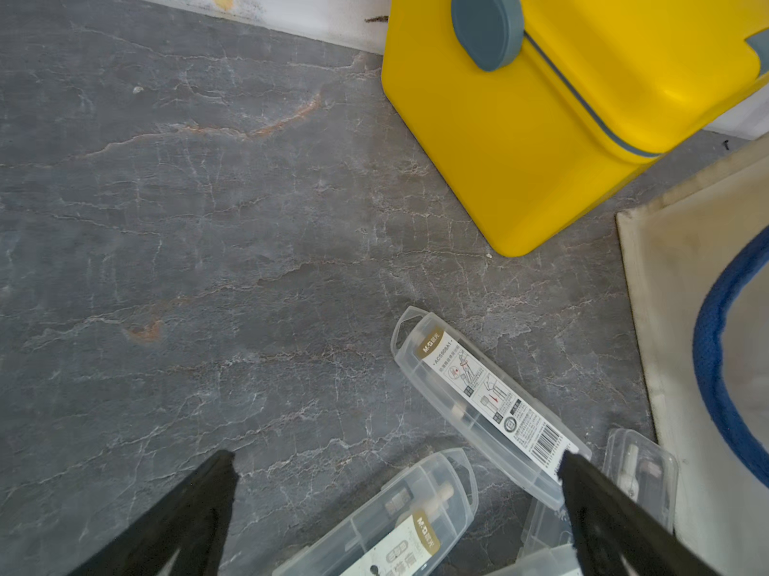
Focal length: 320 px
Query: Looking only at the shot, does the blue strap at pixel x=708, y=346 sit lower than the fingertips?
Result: no
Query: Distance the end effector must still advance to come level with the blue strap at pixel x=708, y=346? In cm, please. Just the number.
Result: 8.5
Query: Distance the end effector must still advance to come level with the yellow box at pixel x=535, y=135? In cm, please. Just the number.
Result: 13.2
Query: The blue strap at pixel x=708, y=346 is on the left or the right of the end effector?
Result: right
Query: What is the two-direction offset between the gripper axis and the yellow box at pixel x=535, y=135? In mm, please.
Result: right 76; up 77
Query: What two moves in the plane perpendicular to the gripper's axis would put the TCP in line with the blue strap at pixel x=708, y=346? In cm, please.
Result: right 17.6; down 2.4
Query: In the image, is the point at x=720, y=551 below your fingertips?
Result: yes
